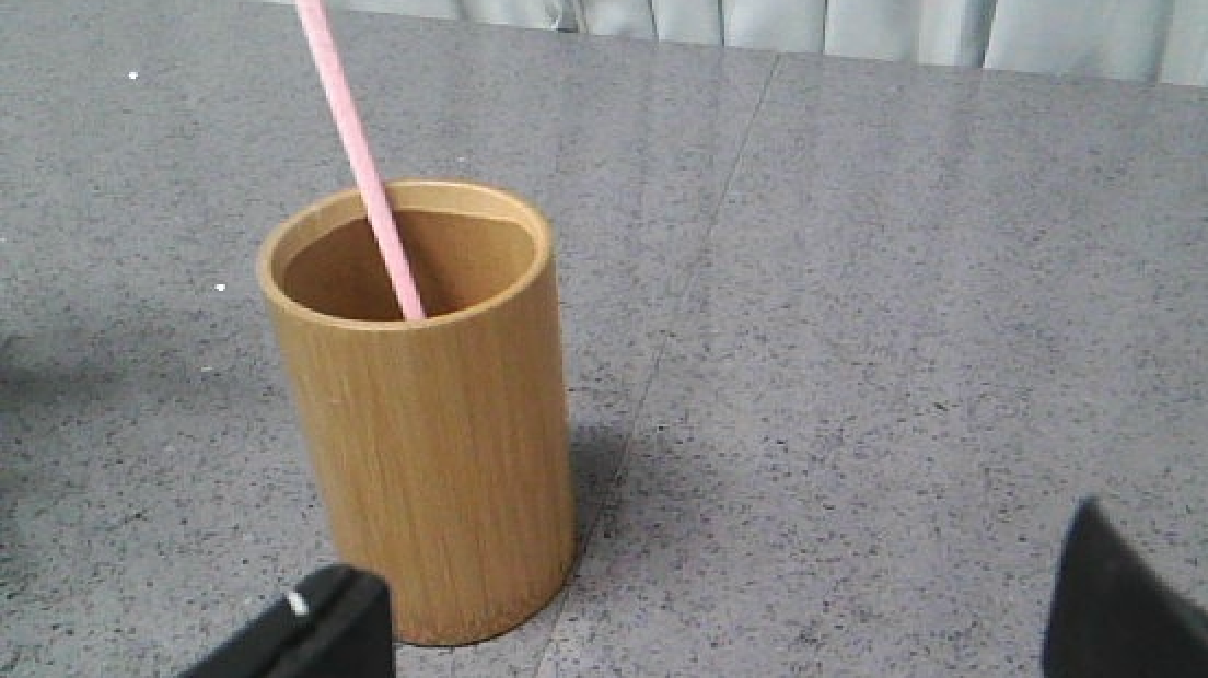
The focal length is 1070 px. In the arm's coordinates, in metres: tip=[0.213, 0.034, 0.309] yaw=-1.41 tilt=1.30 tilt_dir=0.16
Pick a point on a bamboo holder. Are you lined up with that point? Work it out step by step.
Bamboo holder: pixel (434, 421)
Spot straight below the gripper: below the picture
Error right in the picture: about -0.077 m
Error up in the picture: about 0.155 m
Picture right, in the arm's axes = (cos(yaw), sin(yaw)) = (cos(-1.41), sin(-1.41)) = (0.160, -0.987)
Picture up, in the arm's axes = (-sin(yaw), cos(yaw)) = (0.987, 0.160)
Move = error right * picture right + error up * picture up = -0.077 * (0.160, -0.987) + 0.155 * (0.987, 0.160) = (0.141, 0.101) m
Goal = tip + move = (0.213, 0.034) + (0.141, 0.101) = (0.354, 0.135) m
Distance to move = sqrt(0.141^2 + 0.101^2) = 0.173 m
Lined up (within 0.02 m)? 0.173 >= 0.02, so no
